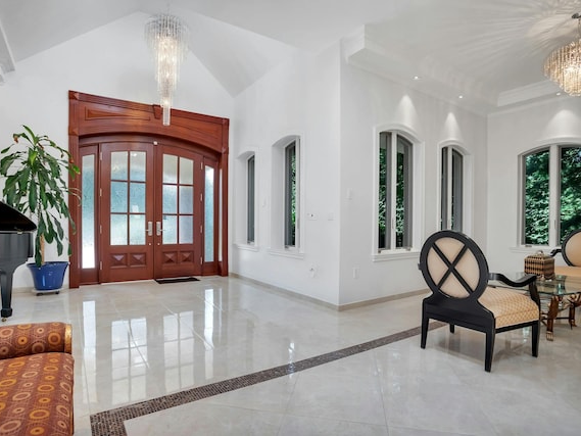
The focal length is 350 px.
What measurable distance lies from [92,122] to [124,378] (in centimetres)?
445

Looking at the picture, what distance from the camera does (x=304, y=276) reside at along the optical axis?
15.8 feet

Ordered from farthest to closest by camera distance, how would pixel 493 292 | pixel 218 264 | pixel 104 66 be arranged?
1. pixel 218 264
2. pixel 104 66
3. pixel 493 292

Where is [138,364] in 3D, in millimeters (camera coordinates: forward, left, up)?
(2590, 1152, -1104)

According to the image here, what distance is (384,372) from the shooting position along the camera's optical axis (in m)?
2.53

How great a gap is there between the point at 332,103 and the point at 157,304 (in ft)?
11.0

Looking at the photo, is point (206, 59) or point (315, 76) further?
point (206, 59)

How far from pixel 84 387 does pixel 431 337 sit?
2.89 metres

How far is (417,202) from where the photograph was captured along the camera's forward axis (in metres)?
5.27

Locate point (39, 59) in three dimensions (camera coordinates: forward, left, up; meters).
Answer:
(4.98, 3.69, 2.32)

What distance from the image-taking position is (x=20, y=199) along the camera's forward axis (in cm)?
443

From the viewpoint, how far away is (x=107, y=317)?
3.75m

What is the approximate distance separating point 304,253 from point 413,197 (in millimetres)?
1901

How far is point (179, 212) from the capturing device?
20.6ft

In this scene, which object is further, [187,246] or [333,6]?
[187,246]

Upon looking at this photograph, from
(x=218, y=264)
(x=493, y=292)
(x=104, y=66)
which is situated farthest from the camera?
(x=218, y=264)

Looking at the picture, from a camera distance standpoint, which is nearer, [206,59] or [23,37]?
[23,37]

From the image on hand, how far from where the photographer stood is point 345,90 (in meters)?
4.34

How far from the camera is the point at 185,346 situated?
9.67ft

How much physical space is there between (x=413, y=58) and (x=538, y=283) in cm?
307

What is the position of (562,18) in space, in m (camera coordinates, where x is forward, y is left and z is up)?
(3.89, -2.95, 2.17)

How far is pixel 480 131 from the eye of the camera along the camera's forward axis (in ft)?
21.1

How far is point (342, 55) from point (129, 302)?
411 cm
